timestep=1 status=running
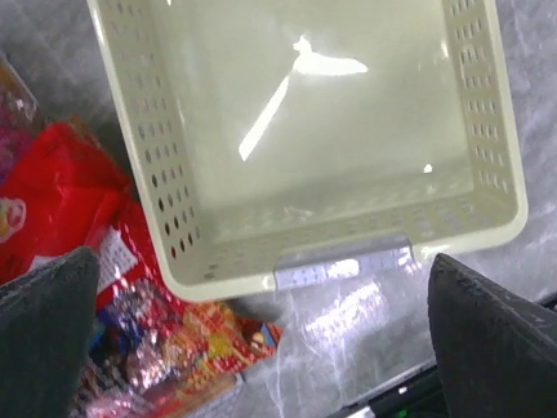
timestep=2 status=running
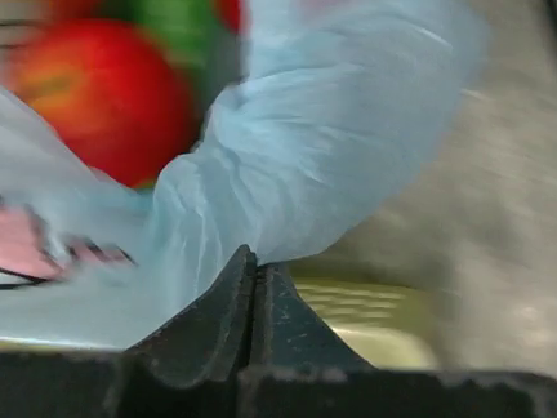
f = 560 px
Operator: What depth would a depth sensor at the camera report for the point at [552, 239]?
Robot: Around 10.2 in
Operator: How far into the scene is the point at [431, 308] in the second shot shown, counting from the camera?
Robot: Around 11.3 in
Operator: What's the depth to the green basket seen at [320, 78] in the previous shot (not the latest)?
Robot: Around 14.7 in
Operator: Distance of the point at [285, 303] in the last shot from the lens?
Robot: Around 4.1 in
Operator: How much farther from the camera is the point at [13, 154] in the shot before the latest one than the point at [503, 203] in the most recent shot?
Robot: 2.3 in
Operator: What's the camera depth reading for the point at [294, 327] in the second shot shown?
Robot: Around 3.6 in
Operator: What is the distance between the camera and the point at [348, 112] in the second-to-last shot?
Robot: Around 14.8 in
